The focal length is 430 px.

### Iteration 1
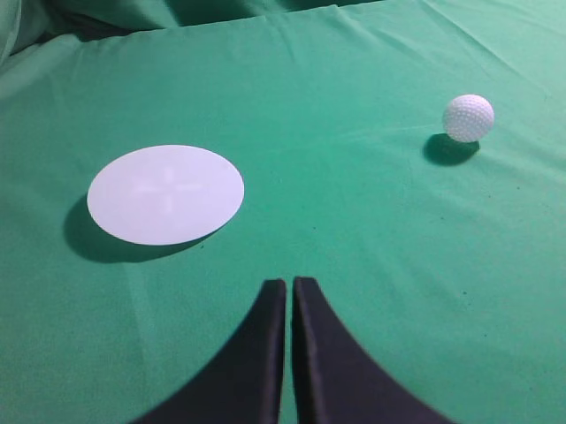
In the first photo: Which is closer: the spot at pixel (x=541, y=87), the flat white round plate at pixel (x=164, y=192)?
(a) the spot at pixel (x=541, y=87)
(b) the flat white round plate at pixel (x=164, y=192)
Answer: (b) the flat white round plate at pixel (x=164, y=192)

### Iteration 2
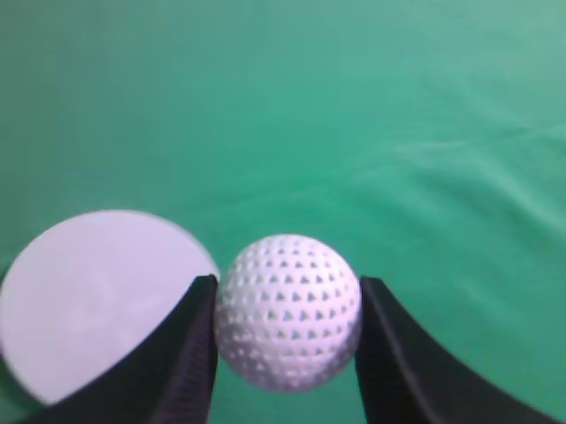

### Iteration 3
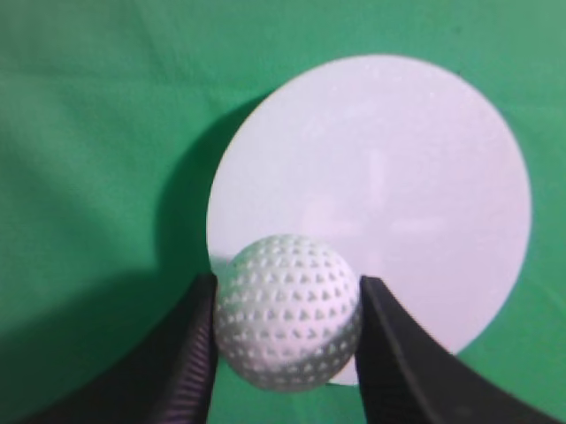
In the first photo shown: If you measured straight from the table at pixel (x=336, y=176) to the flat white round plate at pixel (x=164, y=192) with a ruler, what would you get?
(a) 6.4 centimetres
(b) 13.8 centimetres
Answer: (b) 13.8 centimetres

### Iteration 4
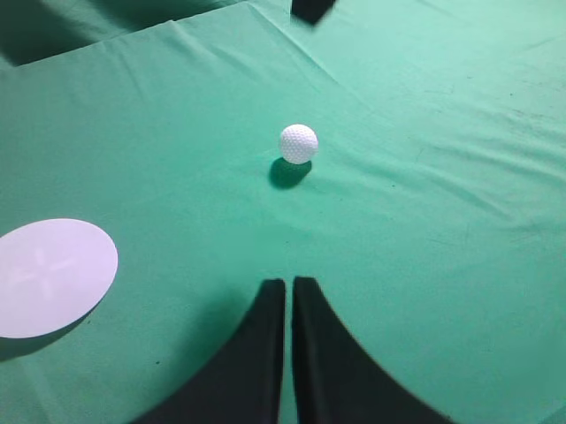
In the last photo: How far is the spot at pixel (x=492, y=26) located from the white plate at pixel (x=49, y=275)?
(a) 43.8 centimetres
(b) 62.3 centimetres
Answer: (b) 62.3 centimetres
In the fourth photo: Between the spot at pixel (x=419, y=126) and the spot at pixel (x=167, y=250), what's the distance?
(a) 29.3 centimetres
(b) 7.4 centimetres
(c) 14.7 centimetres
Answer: (a) 29.3 centimetres
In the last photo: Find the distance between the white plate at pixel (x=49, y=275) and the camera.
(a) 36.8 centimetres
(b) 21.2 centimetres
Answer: (a) 36.8 centimetres
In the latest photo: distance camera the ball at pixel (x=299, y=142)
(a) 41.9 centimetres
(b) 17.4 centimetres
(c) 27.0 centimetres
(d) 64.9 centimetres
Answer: (a) 41.9 centimetres
